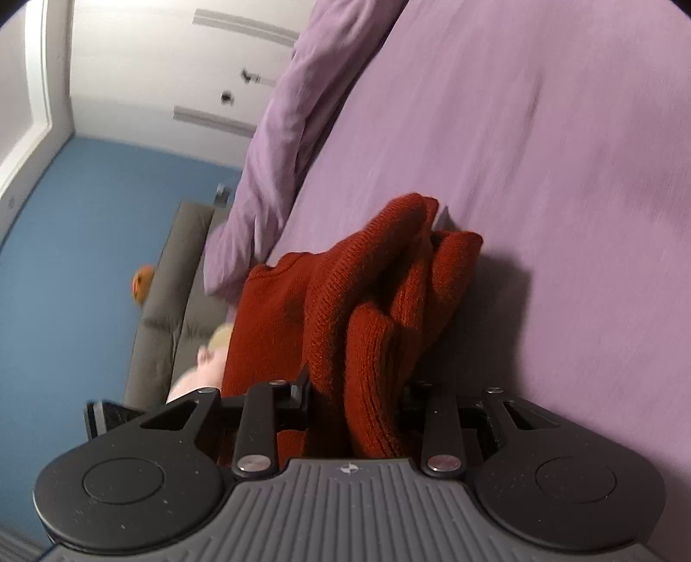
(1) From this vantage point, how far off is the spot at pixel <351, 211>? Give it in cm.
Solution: 41.6 centimeters
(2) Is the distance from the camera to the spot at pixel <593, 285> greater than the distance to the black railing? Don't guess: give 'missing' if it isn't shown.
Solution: missing
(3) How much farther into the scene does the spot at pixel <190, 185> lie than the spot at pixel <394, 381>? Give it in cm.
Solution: 203.3 centimeters
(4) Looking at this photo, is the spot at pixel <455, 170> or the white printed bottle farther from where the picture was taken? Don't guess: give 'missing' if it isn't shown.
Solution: missing
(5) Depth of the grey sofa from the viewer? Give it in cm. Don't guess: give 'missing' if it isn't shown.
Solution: 148.2 centimeters
